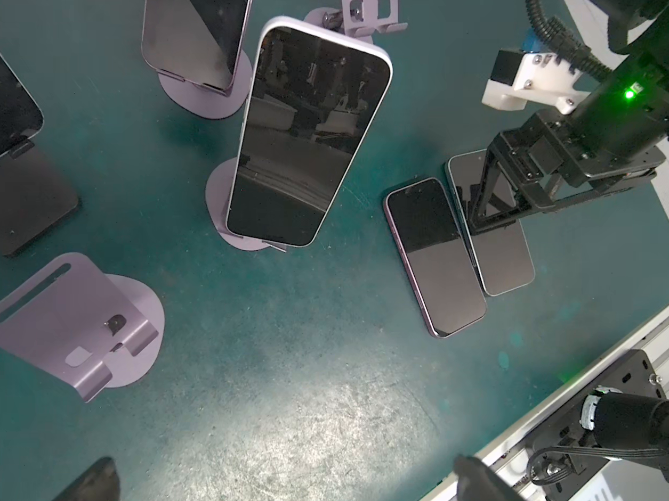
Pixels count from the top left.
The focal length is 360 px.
Switching sharp focus from the pale-edged phone seen at <322, 75> to the dark phone seen at <418, 206>, should the focus distance move nearer or farther?
Farther.
What sign is the purple stand seen at <204, 102>'s horizontal offset from centre if rightward counts as positive, negative or positive?
Negative.
If you cut the photo in half but wanted to keep the part of the purple stand seen at <204, 102>, which half would you throw away, right or left?
Right.
